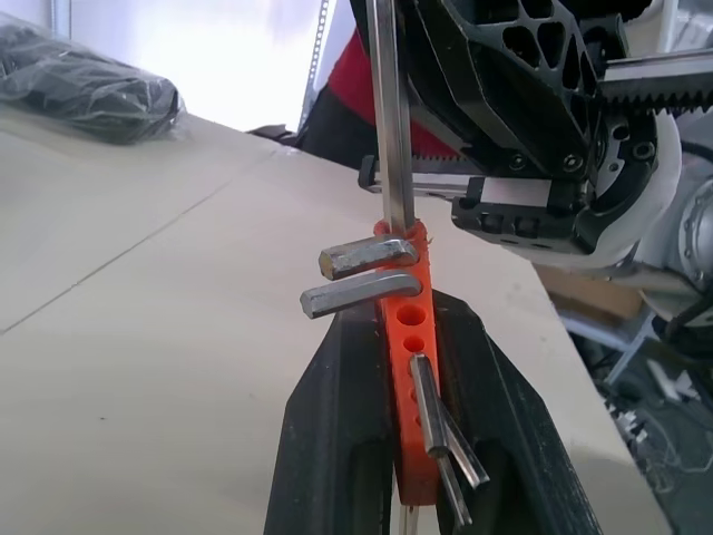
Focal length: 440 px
### From where this photo was taken, how far away is point column 531, row 157?
0.095 m

### Camera distance of point column 562, row 118?
0.086 m

### How far from the camera would you say point column 55, row 44 is?
0.483 m

### What's the z-distance of point column 159, row 115 from the camera?
0.488 m

### is point column 347, row 322 further away than 0.15 m from cam
No

